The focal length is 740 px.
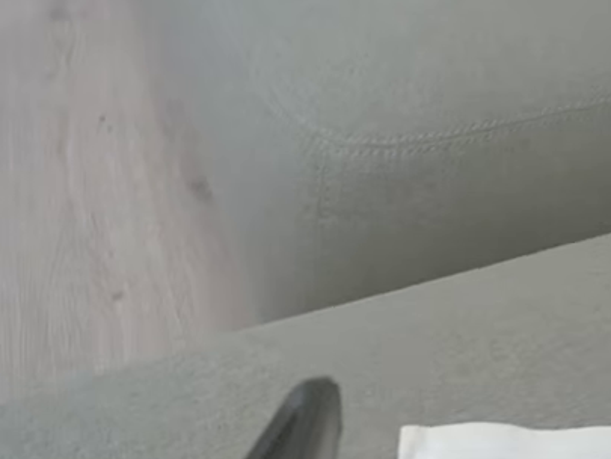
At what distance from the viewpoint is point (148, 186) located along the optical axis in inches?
40.21

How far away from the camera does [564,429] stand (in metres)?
0.254

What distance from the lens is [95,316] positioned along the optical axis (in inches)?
33.92

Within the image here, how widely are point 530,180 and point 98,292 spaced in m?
0.555

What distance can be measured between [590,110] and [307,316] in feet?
0.874

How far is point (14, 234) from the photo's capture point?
973mm

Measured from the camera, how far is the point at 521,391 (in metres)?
0.274

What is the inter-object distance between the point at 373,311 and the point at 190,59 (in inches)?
15.93

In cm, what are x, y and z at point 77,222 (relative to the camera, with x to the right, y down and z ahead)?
(-26.8, -0.4, 98.1)

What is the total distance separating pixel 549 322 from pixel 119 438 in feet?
0.591

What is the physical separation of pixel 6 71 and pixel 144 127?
0.272 meters

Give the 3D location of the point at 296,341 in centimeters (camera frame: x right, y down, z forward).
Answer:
(-0.4, 5.0, 33.4)

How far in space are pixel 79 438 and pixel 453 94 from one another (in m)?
0.316

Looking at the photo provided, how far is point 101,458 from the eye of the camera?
0.287 metres

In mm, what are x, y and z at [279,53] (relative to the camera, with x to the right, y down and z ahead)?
(-15, -121, 553)

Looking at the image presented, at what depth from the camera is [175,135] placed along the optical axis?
109.9cm

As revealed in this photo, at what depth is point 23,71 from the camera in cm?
125.4

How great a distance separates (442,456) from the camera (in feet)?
0.831
